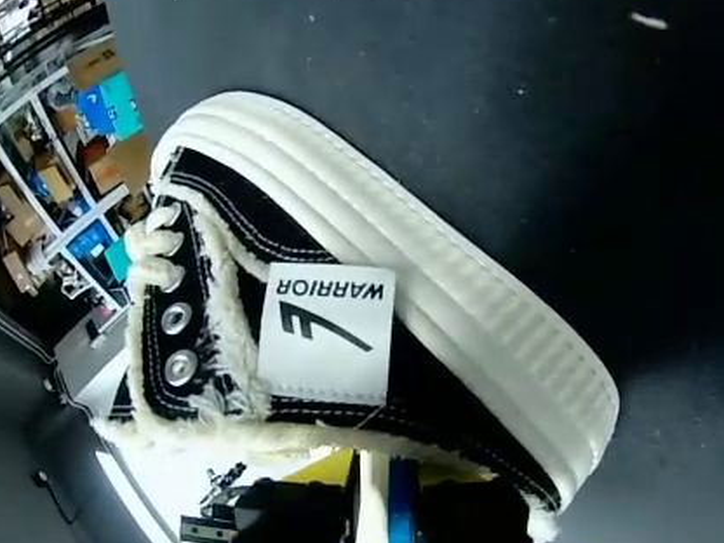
Question: How far off is the spot at pixel <453, 138> from whoever took this picture?
Answer: ~8.7 cm.

Question: Say the depth of the spot at pixel <521, 227>.
Answer: ~8.8 cm.

Question: Checking: how far is the spot at pixel <91, 270> from the spot at pixel <453, 138>?
Answer: ~373.3 cm.

